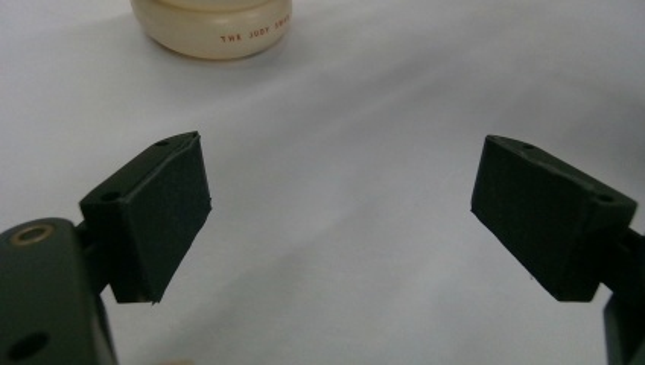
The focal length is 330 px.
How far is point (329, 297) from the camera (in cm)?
13.7
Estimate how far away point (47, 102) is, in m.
0.17
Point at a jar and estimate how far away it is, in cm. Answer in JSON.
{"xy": [209, 31], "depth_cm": 19.1}
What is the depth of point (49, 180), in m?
0.15
